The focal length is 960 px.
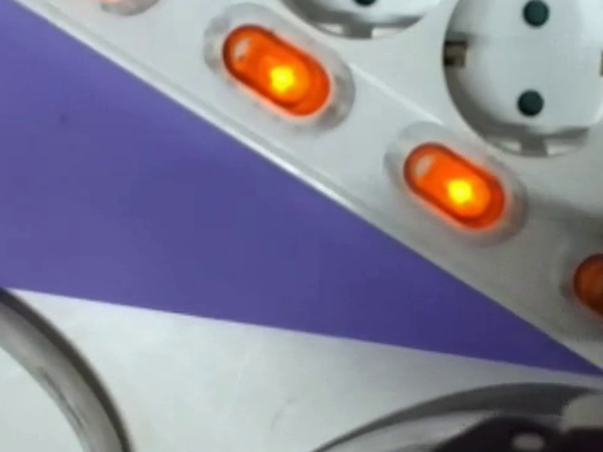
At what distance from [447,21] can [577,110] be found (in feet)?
0.12

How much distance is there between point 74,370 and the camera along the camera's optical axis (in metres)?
0.25

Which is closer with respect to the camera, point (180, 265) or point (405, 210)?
point (405, 210)

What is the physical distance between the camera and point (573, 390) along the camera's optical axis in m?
0.24

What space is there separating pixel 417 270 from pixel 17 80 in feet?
0.34

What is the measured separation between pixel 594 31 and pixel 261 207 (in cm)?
9.0

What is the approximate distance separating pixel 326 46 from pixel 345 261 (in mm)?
64

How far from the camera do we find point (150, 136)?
239mm

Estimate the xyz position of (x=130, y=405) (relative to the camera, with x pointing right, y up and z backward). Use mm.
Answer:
(-42, -46, -252)

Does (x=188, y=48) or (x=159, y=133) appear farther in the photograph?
(x=159, y=133)

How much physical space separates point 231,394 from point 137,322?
2.9 centimetres

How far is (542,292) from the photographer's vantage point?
0.635ft

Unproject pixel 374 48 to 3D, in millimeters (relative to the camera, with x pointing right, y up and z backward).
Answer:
(15, 35, -189)

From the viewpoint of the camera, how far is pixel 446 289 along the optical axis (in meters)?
0.24

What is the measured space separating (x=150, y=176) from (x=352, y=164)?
0.06 metres

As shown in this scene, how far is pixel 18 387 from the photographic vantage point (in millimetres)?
255

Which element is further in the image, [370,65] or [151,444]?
[151,444]

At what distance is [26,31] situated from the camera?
238mm

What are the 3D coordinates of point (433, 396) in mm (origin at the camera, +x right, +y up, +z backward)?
(34, -44, -243)

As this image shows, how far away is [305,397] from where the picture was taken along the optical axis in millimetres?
247

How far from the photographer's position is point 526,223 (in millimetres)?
191
